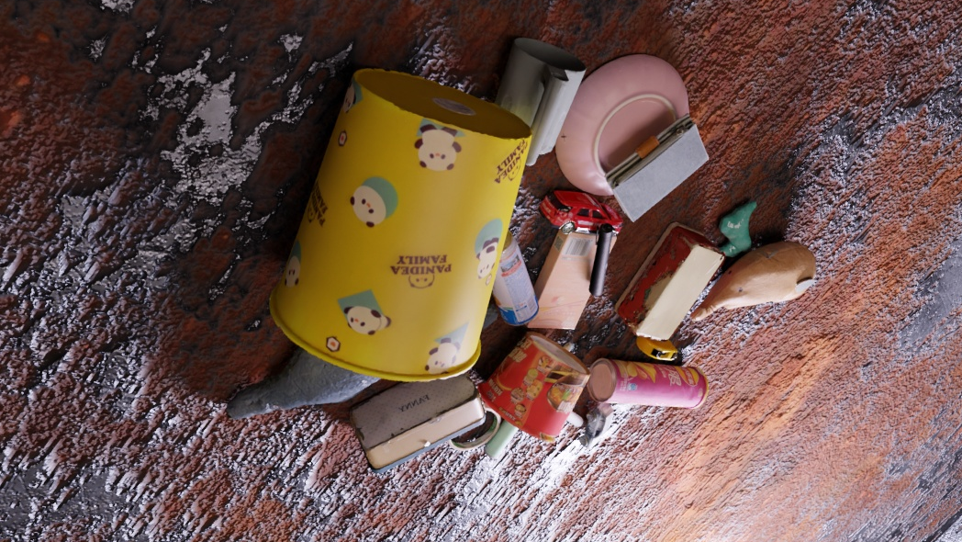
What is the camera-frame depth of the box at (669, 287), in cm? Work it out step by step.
Edge pixels: (703, 235), (635, 335)
Actual size across the line of sight ≈ 17.7 cm
Apparent size = √((703 - 635)² + (335 - 235)²) = 121 px
Focal length ≈ 840 px
Distance from the camera = focal length · actual size / apparent size = 840 · 17.7 / 121 = 122.9 cm
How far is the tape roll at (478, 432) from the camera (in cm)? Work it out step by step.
Edge pixels: (457, 450), (497, 413)
Actual size across the line of sight ≈ 8.1 cm
Apparent size = √((497 - 457)² + (450 - 413)²) = 54 px
Distance from the camera = focal length · actual size / apparent size = 840 · 8.1 / 54 = 126.0 cm
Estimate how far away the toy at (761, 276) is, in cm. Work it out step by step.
Edge pixels: (696, 309), (814, 282)
Actual size across the line of sight ≈ 19.0 cm
Apparent size = √((814 - 696)² + (309 - 282)²) = 121 px
Distance from the camera = focal length · actual size / apparent size = 840 · 19.0 / 121 = 131.9 cm
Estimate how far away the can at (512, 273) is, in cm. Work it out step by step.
Edge pixels: (506, 236), (533, 318)
Actual size across the line of sight ≈ 11.1 cm
Apparent size = √((533 - 506)² + (318 - 236)²) = 86 px
Distance from the camera = focal length · actual size / apparent size = 840 · 11.1 / 86 = 108.4 cm
